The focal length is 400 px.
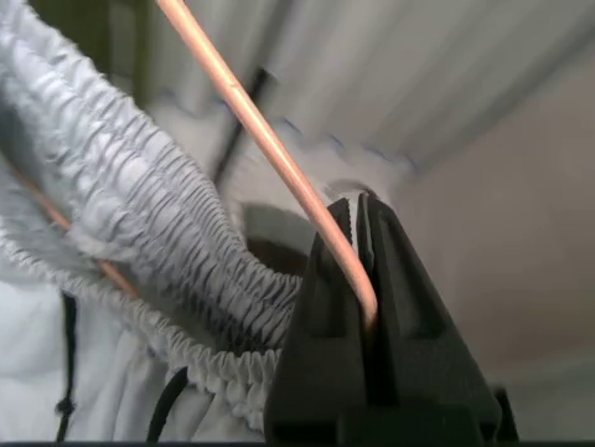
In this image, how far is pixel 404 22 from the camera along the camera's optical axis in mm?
1209

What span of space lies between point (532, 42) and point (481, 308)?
0.898 metres

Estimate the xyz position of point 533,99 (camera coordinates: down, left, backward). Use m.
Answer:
(-0.390, -0.745, -1.206)

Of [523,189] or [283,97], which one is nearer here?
[523,189]

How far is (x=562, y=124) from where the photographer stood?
110.7 cm

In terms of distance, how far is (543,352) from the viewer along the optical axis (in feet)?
3.419

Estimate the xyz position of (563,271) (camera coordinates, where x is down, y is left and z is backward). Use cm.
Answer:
(12.9, -72.0, -103.1)

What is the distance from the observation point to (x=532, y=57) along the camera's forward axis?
1.320 metres

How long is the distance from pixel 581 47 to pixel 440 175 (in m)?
0.620

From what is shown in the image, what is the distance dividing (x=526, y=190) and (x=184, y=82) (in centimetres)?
114.3

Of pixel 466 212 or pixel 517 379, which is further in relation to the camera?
pixel 466 212

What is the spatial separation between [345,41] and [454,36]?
35.6cm

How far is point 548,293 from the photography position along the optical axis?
41.64 inches

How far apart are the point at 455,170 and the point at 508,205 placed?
0.900 ft

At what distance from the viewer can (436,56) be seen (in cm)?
132.3

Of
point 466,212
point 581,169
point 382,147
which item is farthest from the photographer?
point 382,147

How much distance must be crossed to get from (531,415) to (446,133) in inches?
43.05

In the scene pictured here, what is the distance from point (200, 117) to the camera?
1435 mm

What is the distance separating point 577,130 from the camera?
106.5cm

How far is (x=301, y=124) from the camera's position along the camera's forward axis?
5.163 feet

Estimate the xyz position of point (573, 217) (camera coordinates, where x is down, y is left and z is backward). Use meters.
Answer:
(-0.015, -0.750, -1.033)

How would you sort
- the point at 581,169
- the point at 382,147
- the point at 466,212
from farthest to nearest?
the point at 382,147 → the point at 466,212 → the point at 581,169
